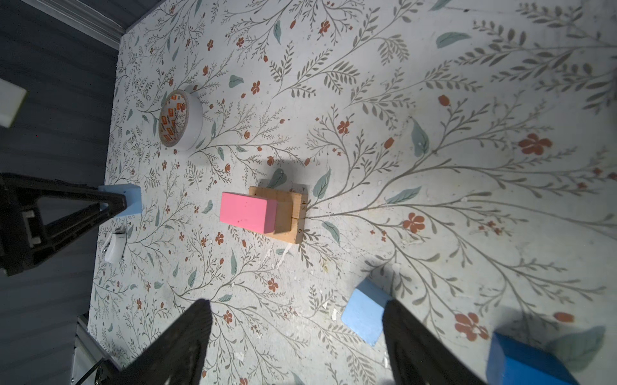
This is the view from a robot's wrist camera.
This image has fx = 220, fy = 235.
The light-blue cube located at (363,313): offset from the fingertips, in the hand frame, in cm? 5.2 right, 6.9 down, 4.6 forward
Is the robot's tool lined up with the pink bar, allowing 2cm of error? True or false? False.
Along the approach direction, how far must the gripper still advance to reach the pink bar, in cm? 10.8
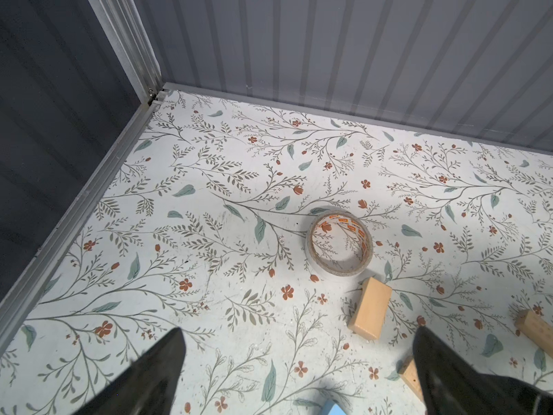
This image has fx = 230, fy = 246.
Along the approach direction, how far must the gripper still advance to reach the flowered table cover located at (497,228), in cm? 26.0
